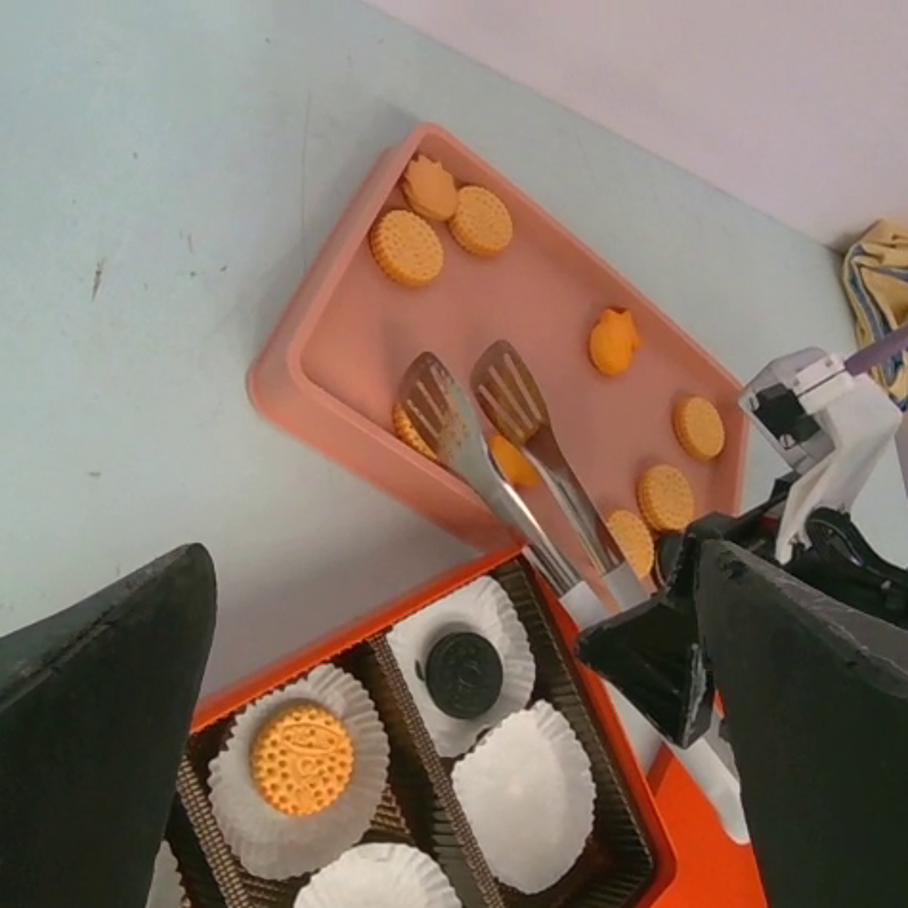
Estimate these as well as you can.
Query: Given the pale pink shallow tray at (360,324) and the cookie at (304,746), which one is closer to the end-effector's fingertips?
Result: the cookie
Query: Should the gripper move right or left so that it ends up farther from the white paper cup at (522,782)?
Result: left
